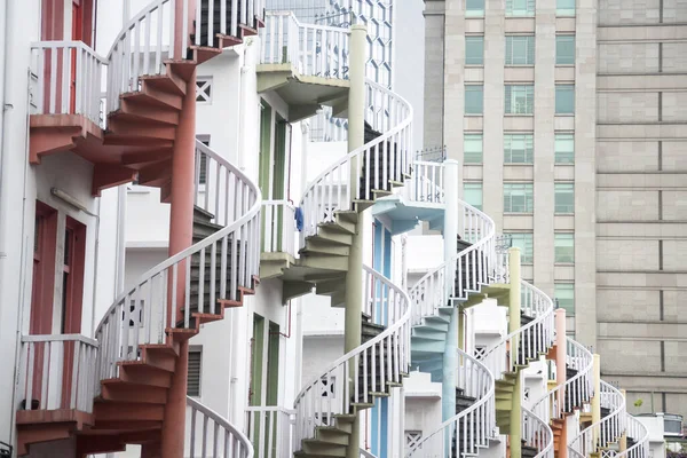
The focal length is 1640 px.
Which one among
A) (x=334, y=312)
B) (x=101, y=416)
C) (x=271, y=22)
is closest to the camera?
(x=101, y=416)

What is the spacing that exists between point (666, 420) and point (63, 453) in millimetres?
58614

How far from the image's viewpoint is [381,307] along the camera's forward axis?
25.4 m

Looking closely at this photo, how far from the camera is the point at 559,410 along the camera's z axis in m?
43.6

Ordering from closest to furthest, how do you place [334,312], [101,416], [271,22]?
[101,416]
[271,22]
[334,312]

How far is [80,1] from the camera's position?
17.4 metres

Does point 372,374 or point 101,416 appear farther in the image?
point 372,374

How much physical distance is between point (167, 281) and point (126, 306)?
22.9 inches

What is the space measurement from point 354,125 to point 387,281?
9.22 ft

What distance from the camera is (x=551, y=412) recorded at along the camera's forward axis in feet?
145

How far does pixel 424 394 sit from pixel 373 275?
33.4 ft

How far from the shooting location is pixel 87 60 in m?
15.6

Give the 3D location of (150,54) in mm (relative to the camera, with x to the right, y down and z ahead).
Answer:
(-2044, -1850, 17422)

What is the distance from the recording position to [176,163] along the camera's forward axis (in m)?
16.6

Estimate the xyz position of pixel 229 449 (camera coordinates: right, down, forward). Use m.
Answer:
(-1.25, 2.41, 18.02)

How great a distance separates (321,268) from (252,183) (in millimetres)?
5185

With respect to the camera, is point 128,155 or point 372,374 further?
point 372,374

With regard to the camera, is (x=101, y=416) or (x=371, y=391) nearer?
(x=101, y=416)

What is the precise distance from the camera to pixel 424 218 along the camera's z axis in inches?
1249

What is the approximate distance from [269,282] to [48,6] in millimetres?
8185

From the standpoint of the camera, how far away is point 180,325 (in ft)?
53.2

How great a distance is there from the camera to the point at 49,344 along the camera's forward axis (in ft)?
49.6

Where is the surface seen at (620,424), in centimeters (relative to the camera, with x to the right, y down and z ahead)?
(856, 604, 5088)
